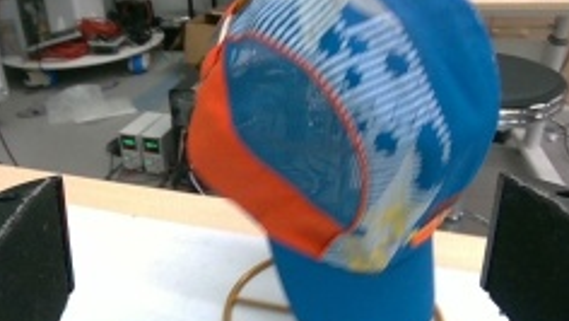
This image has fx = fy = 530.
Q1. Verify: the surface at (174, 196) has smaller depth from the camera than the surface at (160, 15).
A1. Yes.

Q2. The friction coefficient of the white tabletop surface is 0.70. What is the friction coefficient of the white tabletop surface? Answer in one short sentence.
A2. The friction coefficient of the white tabletop surface is 0.70.

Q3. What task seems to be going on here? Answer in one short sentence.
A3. A gripper with open fingers seems to be getting ready to grasp a cap above a table.

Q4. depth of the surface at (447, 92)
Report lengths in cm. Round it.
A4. 25cm.

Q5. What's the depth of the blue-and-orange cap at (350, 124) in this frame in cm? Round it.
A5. 23cm.

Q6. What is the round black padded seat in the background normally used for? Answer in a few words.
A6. Sitting on

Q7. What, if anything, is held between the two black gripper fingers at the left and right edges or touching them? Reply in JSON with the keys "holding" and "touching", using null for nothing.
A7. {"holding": null, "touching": null}

